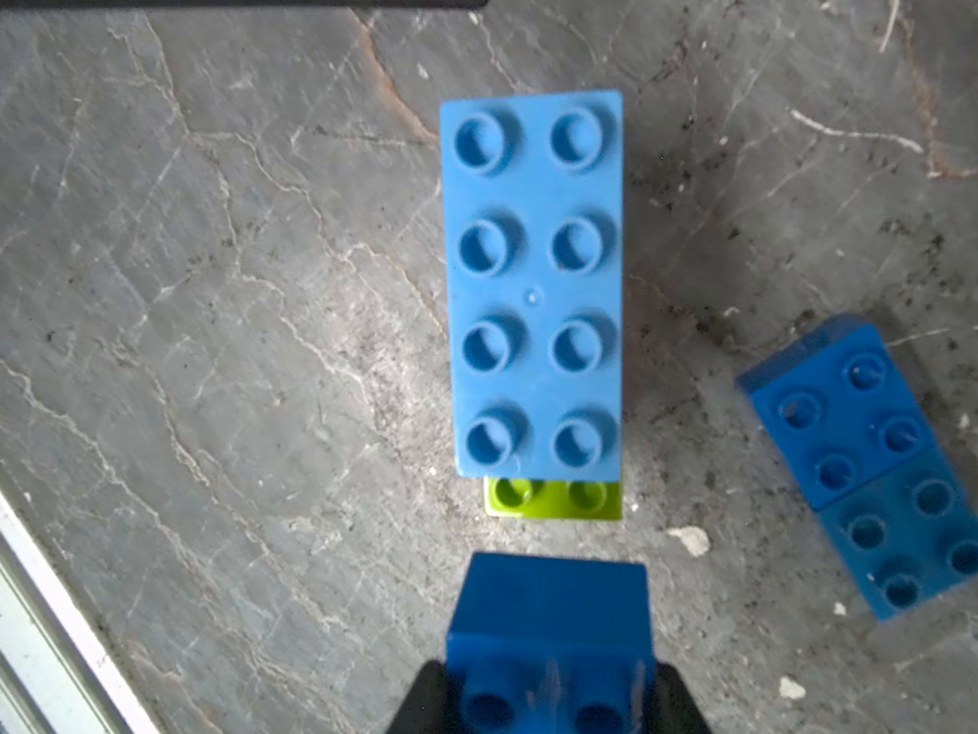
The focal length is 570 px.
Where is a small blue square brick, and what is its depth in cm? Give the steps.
Pixel: (911, 538)
Opposite edges: (848, 568), (967, 501)
Size in pixels = sqrt((967 - 848)**2 + (568 - 501)**2) = 137 px
Real size ~ 3.1 cm
Distance from the camera = focal length * real size / size in pixels = 570 * 3.1 / 137 = 12.9 cm
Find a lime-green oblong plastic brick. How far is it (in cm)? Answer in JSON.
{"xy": [517, 499], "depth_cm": 12.2}
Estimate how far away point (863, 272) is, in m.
0.146
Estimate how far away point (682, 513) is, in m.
0.163
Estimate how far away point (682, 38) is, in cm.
14.2
